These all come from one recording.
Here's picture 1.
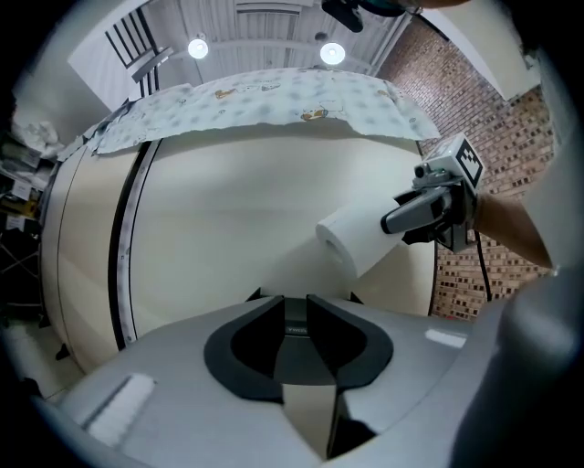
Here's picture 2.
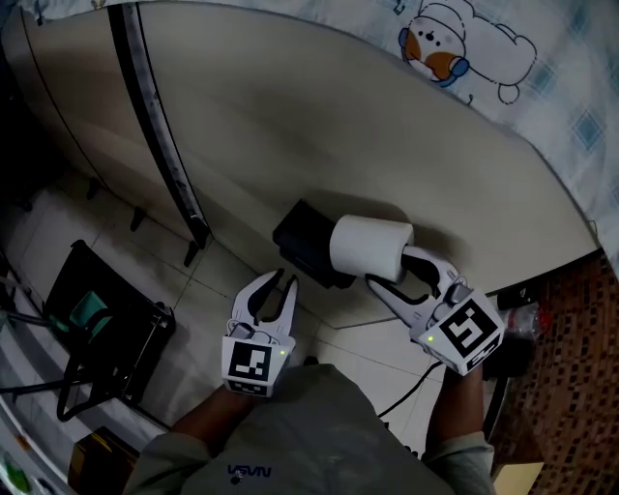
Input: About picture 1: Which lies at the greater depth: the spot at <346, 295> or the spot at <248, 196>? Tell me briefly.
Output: The spot at <248, 196>, by depth.
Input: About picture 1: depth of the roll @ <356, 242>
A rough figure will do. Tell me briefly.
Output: Looks like 6 in.
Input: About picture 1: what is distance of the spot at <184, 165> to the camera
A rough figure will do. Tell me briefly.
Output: 12 in.
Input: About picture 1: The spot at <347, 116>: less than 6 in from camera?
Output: no
